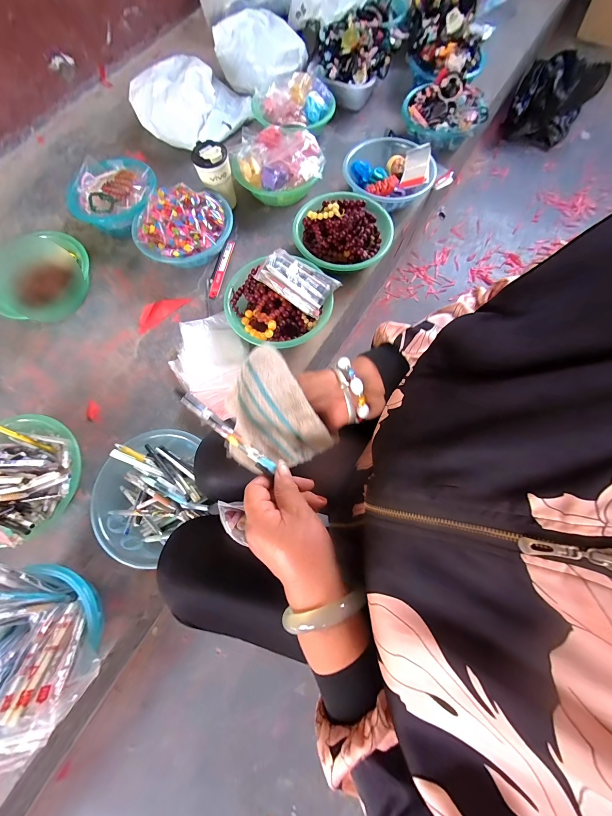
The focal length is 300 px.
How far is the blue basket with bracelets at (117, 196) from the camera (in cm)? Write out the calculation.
Endpoints: (137, 159), (96, 229)
True span: about 21.9 cm
Apparent span = sqrt((137 - 96)^2 + (229 - 159)^2) = 81 px
Distance from the camera = focal length * true span / apparent span = 300 * 21.9 / 81 = 81.1 cm
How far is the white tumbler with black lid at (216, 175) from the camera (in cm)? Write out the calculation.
Endpoints: (220, 143), (233, 209)
True span: about 17.7 cm
Apparent span = sqrt((233 - 220)^2 + (209 - 143)^2) = 67 px
Distance from the camera = focal length * true span / apparent span = 300 * 17.7 / 67 = 79.3 cm
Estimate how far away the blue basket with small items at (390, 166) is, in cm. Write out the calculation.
Endpoints: (352, 149), (426, 193)
True span: about 23.4 cm
Apparent span = sqrt((426 - 352)^2 + (193 - 149)^2) = 86 px
Distance from the camera = focal length * true span / apparent span = 300 * 23.4 / 86 = 81.6 cm
